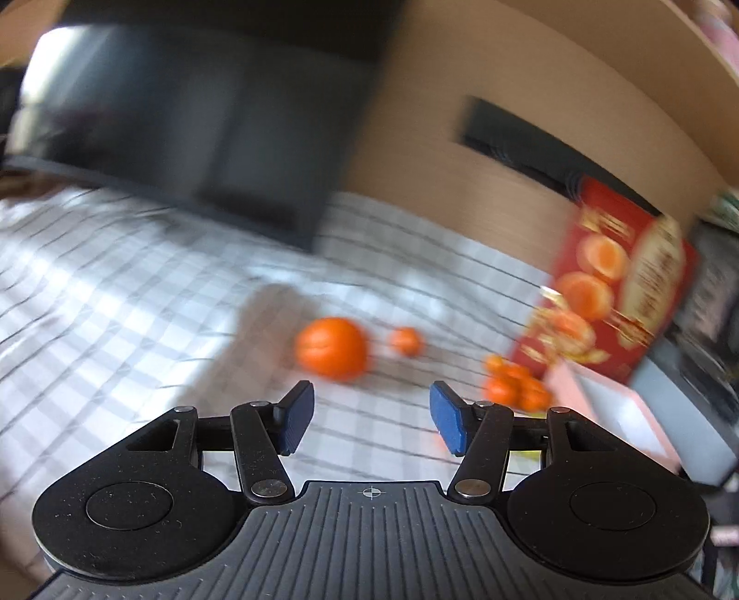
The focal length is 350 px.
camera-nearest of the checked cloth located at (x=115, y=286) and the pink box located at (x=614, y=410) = the checked cloth
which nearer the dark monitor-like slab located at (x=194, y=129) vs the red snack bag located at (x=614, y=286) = the dark monitor-like slab
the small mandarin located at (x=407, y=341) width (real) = 1.9 inches
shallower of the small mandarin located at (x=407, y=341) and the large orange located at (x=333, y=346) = the large orange
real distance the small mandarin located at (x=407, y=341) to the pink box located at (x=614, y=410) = 16.8 inches
